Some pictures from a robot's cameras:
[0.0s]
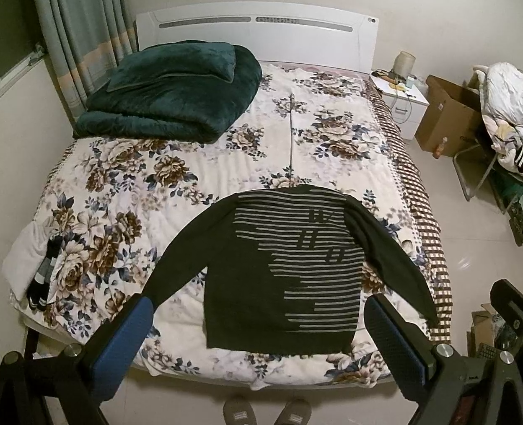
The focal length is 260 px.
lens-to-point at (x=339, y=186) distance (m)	0.93
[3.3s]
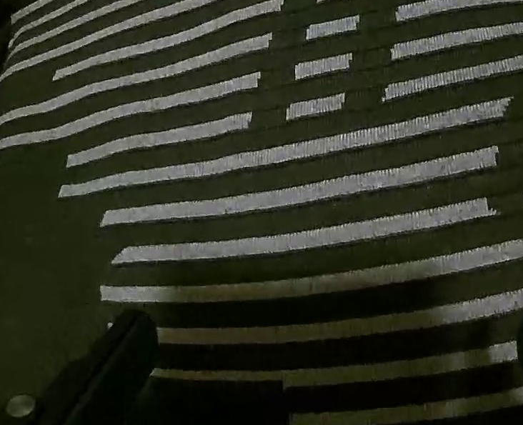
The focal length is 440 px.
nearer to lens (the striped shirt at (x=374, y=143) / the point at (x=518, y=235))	point at (x=518, y=235)
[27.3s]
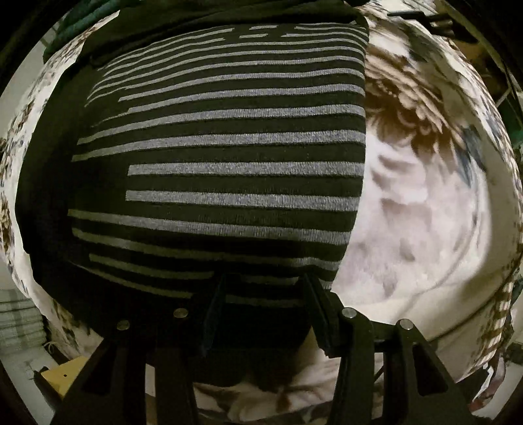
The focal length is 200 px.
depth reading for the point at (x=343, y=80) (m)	0.09
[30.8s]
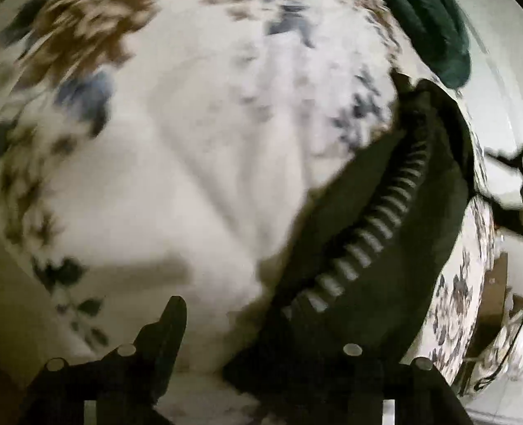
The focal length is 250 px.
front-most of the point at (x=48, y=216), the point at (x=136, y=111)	point at (x=48, y=216)
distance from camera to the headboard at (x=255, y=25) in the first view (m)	1.43
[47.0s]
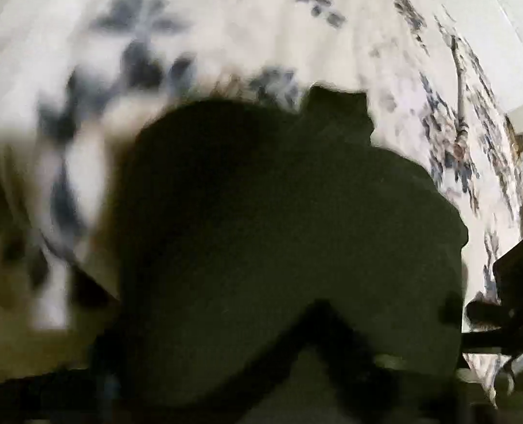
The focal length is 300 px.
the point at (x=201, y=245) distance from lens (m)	0.09
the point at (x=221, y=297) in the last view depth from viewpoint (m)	0.09
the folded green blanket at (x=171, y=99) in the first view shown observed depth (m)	0.99
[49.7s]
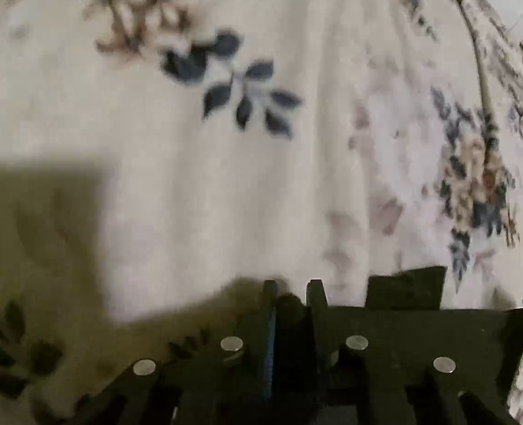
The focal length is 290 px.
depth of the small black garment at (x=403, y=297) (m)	0.15
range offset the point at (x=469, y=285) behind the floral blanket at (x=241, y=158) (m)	0.05
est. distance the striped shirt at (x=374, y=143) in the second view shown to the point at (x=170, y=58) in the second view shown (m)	0.11
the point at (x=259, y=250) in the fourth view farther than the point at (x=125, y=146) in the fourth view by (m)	0.04
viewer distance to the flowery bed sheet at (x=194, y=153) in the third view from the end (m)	0.16
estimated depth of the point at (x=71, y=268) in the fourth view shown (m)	0.11
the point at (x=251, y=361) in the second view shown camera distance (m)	0.16
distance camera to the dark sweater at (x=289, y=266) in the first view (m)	0.74
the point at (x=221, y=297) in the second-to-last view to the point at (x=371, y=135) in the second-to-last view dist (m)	0.16
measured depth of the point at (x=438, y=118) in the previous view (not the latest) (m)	0.31
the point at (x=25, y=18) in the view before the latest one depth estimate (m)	0.08
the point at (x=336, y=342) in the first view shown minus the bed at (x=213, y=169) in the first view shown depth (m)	-0.33
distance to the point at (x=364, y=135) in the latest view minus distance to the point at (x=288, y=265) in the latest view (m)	0.03
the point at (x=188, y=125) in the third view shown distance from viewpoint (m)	0.11
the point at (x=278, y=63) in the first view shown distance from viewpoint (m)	1.60
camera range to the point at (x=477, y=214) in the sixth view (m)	0.20
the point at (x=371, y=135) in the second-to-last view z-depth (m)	0.20
